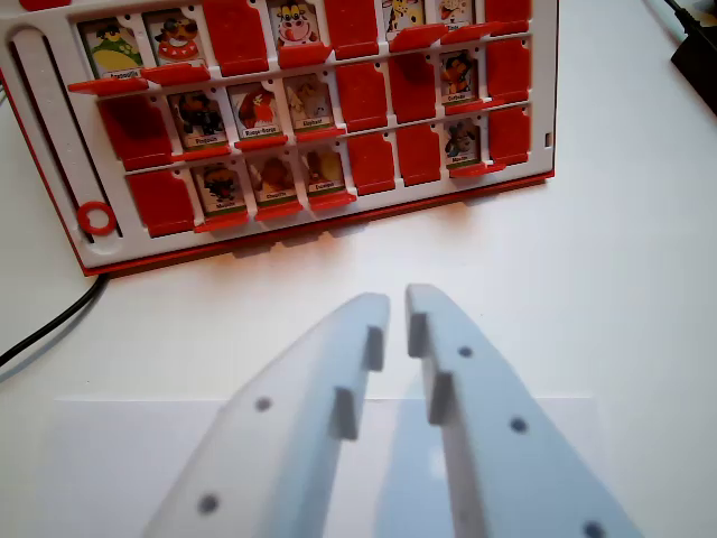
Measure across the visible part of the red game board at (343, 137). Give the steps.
Actual size ≈ 30.9 cm
Endpoints: (26, 137), (552, 137)
Size in the image = 552 - 26 = 526 px
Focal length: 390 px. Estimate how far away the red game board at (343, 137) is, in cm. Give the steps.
Depth = focal length · actual size / size in the image = 390 · 30.9 / 526 = 22.9 cm
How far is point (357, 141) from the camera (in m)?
0.237
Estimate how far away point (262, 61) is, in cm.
21.2
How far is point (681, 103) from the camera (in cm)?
31.4
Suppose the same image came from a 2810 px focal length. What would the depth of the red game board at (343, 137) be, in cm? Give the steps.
Depth = focal length · actual size / size in the image = 2810 · 30.9 / 526 = 165.1 cm
